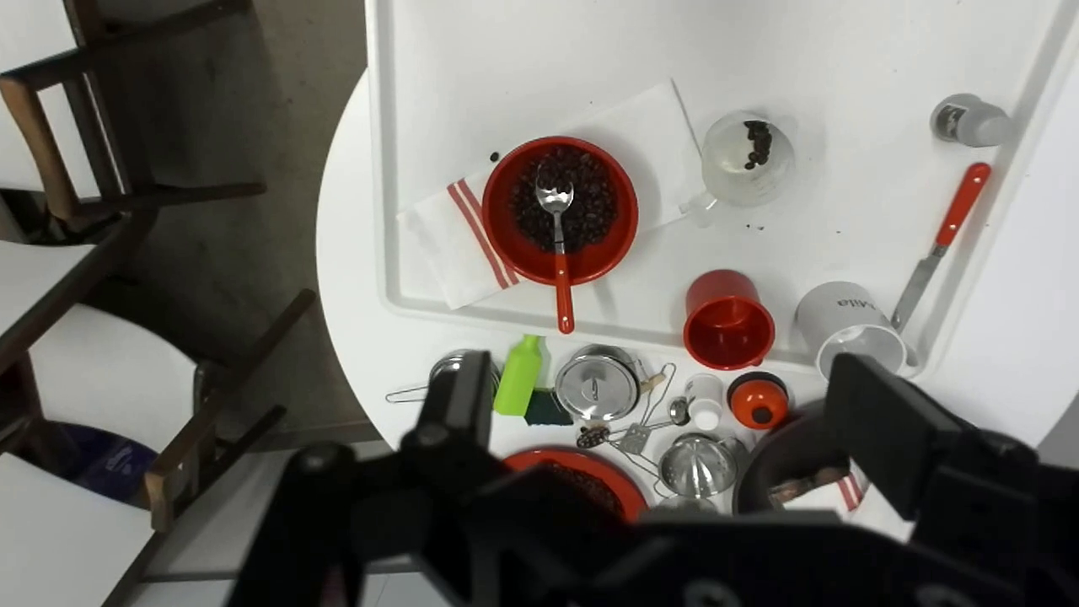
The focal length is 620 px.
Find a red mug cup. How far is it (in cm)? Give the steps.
Pixel: (728, 331)
Edge pixels: (728, 270), (728, 369)
Span in the image = 369 - 270 = 99 px
Actual span ≈ 11.2 cm
Depth = focal length * actual span / span in the image = 620 * 11.2 / 99 = 70.1 cm
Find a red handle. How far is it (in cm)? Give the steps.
Pixel: (975, 178)
Edge pixels: (942, 245), (983, 162)
Span in the image = sqrt((983 - 942)^2 + (245 - 162)^2) = 93 px
Actual span ≈ 8.8 cm
Depth = focal length * actual span / span in the image = 620 * 8.8 / 93 = 58.7 cm
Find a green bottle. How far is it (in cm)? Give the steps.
Pixel: (526, 359)
Edge pixels: (508, 415), (532, 335)
Span in the image = sqrt((532 - 508)^2 + (415 - 335)^2) = 84 px
Actual span ≈ 11.0 cm
Depth = focal length * actual span / span in the image = 620 * 11.0 / 84 = 81.2 cm
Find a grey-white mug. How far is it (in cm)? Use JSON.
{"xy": [840, 321], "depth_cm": 62.7}
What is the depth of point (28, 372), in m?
1.491
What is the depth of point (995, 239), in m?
0.645
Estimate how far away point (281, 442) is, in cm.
214.4
